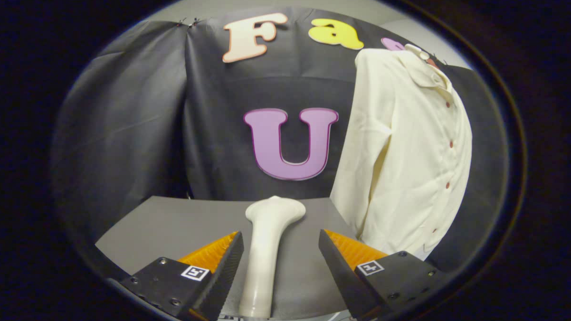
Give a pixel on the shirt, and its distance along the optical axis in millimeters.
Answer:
(402, 149), 174 millimeters

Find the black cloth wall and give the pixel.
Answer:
(131, 126)

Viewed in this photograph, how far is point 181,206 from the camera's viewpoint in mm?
317

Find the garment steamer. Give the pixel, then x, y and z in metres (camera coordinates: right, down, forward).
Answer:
[266, 249], at (-0.022, 0.121, 0.155)

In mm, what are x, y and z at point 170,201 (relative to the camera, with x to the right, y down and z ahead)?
(-321, 124, 335)

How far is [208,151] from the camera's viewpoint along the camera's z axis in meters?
0.492

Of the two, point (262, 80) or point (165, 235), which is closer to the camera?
point (165, 235)

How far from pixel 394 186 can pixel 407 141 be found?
0.078 meters

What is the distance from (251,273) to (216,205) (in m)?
0.261

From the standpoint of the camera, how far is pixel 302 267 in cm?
15.9

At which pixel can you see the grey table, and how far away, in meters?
(164, 225), 0.223 meters

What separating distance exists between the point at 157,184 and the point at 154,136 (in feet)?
0.566

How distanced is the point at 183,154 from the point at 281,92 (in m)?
0.406

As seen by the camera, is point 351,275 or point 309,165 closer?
point 351,275

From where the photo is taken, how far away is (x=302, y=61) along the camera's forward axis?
0.427 metres

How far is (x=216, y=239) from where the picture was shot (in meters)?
0.218

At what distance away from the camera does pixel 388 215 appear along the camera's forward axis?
189mm

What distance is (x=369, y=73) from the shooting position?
0.175 meters

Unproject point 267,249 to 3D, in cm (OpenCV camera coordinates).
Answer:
(-2.1, 12.1, 15.6)

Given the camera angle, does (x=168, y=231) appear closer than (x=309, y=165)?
Yes

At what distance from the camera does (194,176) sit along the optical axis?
0.483 m
